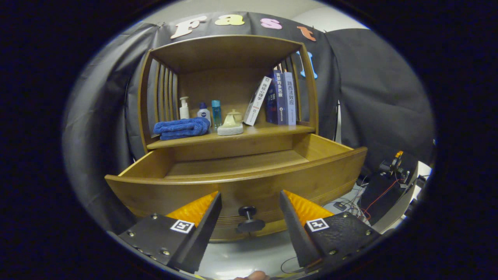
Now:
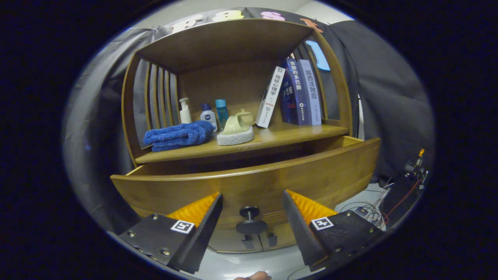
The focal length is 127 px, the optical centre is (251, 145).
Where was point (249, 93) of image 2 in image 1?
[240, 96]
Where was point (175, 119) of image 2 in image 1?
[174, 114]
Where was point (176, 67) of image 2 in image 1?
[178, 68]
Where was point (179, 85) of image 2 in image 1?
[179, 84]
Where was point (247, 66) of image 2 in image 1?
[240, 72]
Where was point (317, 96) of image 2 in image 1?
[294, 103]
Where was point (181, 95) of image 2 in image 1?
[180, 93]
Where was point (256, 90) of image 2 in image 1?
[246, 94]
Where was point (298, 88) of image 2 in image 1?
[280, 95]
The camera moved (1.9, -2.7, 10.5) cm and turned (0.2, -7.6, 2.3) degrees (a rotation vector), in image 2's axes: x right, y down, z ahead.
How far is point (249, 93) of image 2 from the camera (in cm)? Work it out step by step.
In image 1: (240, 96)
Lens distortion: too large to triangulate
Depth ≈ 52.5 cm
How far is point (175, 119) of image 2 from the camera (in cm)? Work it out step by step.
In image 1: (174, 114)
Lens distortion: too large to triangulate
Depth ≈ 45.0 cm
